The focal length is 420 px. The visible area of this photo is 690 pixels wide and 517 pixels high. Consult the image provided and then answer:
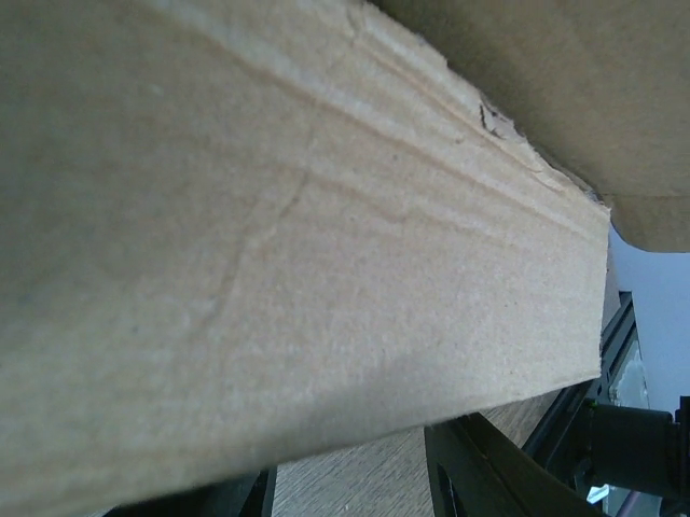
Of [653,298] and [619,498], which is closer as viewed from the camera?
[619,498]

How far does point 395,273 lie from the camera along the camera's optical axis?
62mm

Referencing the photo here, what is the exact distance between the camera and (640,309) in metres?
0.588

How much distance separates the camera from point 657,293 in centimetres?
57.1

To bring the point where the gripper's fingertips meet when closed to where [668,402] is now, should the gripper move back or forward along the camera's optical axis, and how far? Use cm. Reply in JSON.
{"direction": "forward", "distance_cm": 49.8}

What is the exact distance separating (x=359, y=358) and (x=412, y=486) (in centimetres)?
17.3

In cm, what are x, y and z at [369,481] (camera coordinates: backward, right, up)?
(-17.8, 0.8, -9.3)

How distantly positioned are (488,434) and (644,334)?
660 mm

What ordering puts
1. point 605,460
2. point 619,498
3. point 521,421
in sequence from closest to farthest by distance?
1. point 521,421
2. point 605,460
3. point 619,498

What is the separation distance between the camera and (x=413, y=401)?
0.063m

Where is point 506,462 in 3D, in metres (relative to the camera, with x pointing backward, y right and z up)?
(-0.060, 0.023, -0.029)

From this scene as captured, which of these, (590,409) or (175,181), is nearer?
(175,181)

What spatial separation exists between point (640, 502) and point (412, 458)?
423 mm

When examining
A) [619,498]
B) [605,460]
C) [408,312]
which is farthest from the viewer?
[619,498]

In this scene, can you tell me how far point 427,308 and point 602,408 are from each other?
364 millimetres

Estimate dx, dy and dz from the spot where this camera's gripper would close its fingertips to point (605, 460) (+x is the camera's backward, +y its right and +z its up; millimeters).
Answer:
(-233, 201, -121)

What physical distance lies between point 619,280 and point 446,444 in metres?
0.632

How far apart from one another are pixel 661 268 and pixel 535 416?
388mm

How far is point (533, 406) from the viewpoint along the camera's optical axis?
31.1 cm

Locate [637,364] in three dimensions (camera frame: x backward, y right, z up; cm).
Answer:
(-56.6, 39.0, -13.9)

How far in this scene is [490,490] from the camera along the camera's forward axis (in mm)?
57

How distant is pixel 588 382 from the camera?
386mm

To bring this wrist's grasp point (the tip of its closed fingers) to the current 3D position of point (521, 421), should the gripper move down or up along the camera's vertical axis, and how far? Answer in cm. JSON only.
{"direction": "down", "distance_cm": 7.7}

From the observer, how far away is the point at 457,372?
0.071 metres

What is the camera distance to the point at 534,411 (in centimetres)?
31.2

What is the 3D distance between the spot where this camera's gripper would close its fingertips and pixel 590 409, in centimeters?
33.6

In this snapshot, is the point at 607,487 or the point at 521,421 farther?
the point at 607,487
